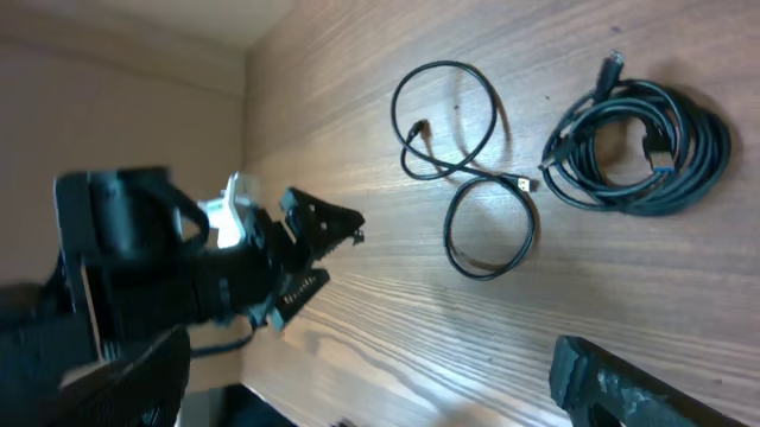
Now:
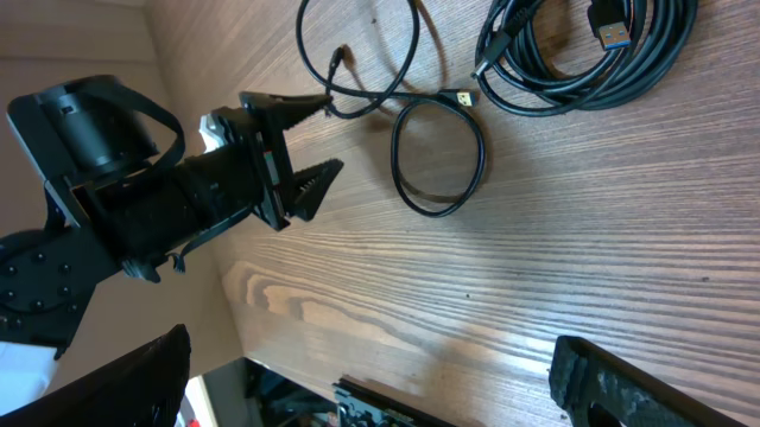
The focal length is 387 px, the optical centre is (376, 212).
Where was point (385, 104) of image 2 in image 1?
[452, 175]
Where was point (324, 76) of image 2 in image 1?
[404, 139]
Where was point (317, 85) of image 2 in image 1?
[393, 146]
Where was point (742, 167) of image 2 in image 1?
[758, 288]
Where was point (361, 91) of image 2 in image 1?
[433, 160]
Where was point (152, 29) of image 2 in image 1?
[248, 69]
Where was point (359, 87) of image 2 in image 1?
[430, 156]
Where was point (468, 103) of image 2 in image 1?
[526, 189]
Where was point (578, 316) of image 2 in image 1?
hidden
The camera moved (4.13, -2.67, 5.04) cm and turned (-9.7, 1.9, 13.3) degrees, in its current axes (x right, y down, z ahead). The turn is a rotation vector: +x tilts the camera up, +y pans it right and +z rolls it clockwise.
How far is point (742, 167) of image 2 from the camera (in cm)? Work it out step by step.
In image 1: (758, 288)
Lens distortion: small
Without the rotation = (758, 288) rotated by (9.7, -1.9, -13.3) degrees = (733, 136)
Shift in y = 136 - 167 = -31 px
Pixels from centre = 136 - 212 = -76 px
Depth = (focal length * move down - pixels from centre * move ahead) / shift = (387 * (-2.67) - (-76) * 5.04) / (-31) = (-1033.29 - (-383.04)) / (-31) = -650.25 / (-31) = 21.0 cm
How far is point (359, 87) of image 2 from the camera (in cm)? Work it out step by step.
In image 1: (430, 156)
Lens distortion: small
Without the rotation = (430, 156) rotated by (9.7, -1.9, -13.3) degrees = (396, 78)
Shift in x = 396 - 359 = 37 px
Pixels from centre = 396 - 376 = 20 px
Depth = (focal length * move right - pixels from centre * move ahead) / shift = (387 * 4.13 - 20 * 5.04) / 37 = (1598.31 - 100.8) / 37 = 1497.51 / 37 = 40.5 cm
